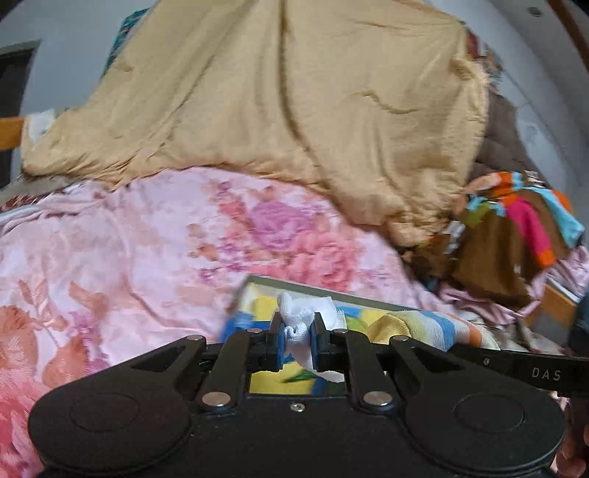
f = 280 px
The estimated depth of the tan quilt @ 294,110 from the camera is 26.7 inches.
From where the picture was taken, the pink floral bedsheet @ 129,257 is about 12.5 inches away.
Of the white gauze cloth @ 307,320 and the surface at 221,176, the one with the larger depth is the surface at 221,176.
